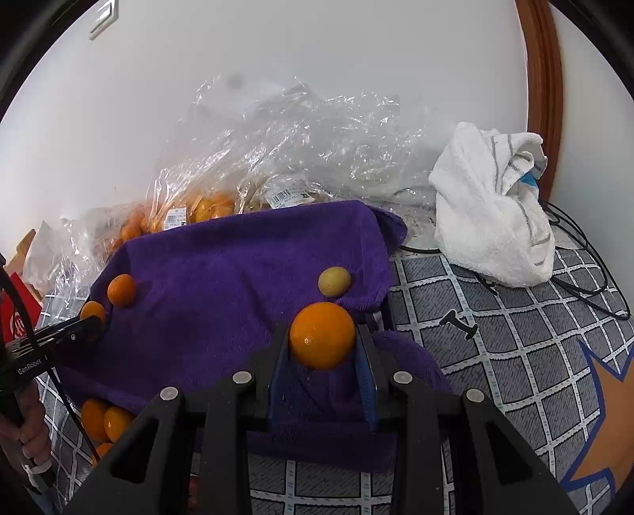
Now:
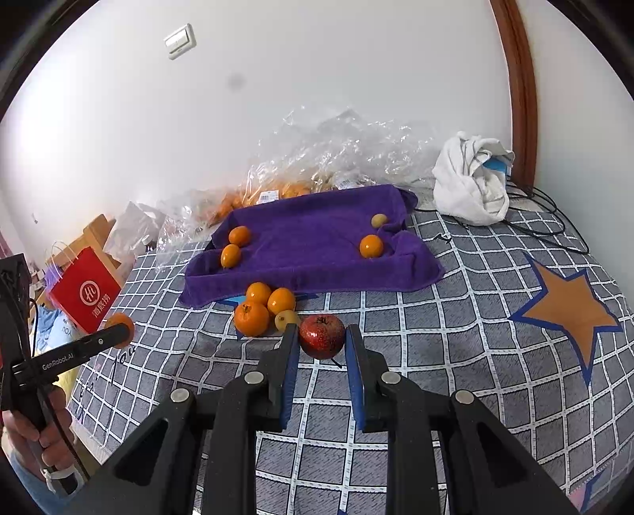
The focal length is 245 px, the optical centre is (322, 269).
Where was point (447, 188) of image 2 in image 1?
[467, 216]
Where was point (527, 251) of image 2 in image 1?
[581, 335]
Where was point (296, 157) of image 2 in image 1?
[217, 155]
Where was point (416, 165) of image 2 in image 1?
[401, 167]
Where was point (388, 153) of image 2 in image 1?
[356, 147]
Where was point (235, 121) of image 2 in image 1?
[146, 110]
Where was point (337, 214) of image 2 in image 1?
[262, 256]
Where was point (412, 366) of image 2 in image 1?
out of view
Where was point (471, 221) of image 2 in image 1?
[507, 282]
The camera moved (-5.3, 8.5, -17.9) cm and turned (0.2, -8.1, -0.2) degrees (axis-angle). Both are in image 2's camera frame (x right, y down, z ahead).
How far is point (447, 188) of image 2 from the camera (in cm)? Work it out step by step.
Same point in image 1: (467, 216)
Lens distortion: too large to triangulate
Estimated depth ~ 33.7 cm
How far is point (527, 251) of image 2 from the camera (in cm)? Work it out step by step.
Same point in image 1: (581, 335)
Lens distortion: too large to triangulate
Estimated depth ~ 26.0 cm
